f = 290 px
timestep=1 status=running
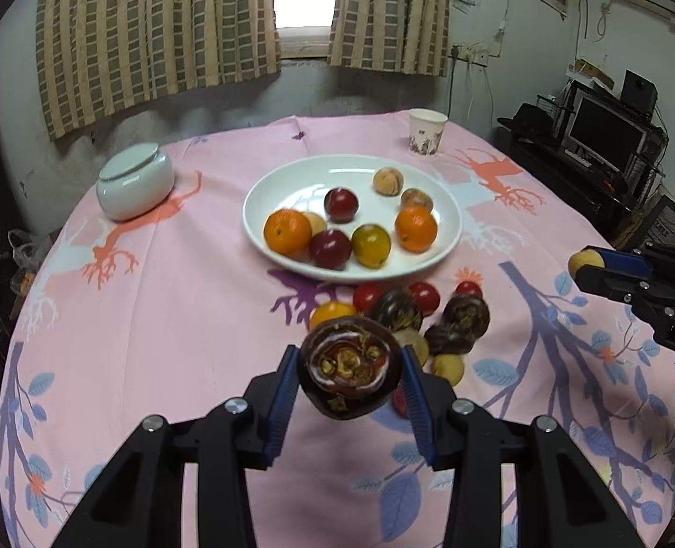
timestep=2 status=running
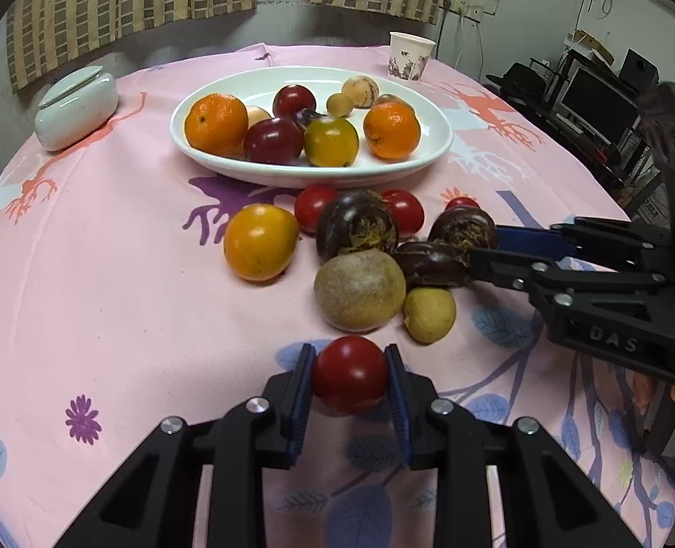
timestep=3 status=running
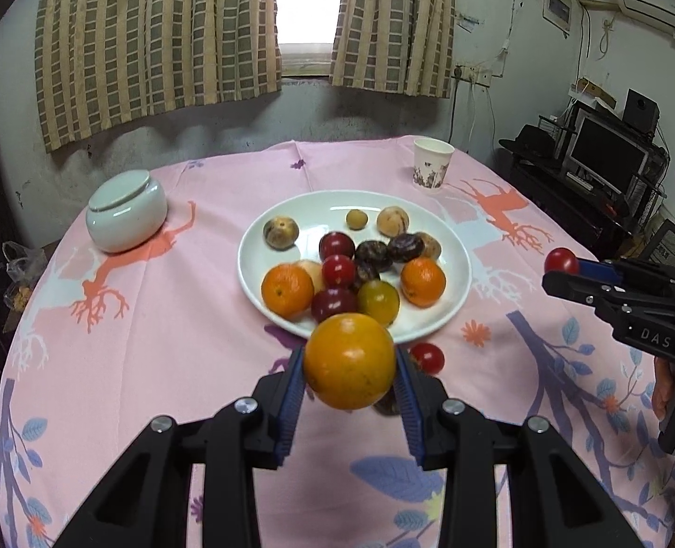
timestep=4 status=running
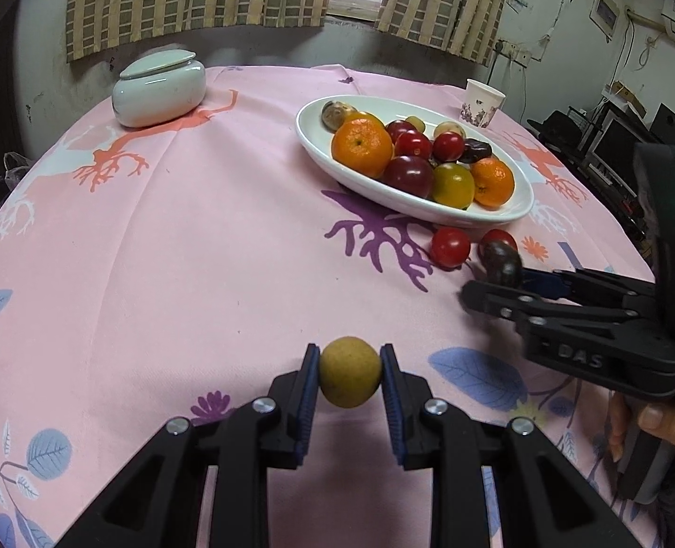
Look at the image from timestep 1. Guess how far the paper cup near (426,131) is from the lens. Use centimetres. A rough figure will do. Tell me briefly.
Roughly 44 cm.
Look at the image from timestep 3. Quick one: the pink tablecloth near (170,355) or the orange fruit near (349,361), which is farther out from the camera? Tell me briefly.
The pink tablecloth.
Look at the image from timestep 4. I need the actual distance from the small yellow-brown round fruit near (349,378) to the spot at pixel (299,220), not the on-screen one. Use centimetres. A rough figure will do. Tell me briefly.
~13 cm
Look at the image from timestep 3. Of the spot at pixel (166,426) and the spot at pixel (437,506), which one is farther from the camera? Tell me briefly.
The spot at pixel (437,506), by depth.
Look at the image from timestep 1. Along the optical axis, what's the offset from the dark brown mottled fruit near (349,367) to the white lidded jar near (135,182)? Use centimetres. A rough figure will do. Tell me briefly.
The gap is 22 cm.
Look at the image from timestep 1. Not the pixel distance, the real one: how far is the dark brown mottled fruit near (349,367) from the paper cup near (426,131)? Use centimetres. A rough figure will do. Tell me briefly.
Looks like 47 cm.
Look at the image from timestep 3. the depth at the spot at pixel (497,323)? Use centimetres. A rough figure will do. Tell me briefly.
Estimated at 28 cm.
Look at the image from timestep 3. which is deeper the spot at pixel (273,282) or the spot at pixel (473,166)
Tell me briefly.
My answer is the spot at pixel (473,166).
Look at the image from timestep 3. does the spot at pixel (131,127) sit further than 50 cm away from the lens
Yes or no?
Yes
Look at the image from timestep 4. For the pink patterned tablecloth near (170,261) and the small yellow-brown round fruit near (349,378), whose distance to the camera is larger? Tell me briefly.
The pink patterned tablecloth is farther.
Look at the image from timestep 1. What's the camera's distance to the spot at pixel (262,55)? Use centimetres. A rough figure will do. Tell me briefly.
Maybe 72 cm.
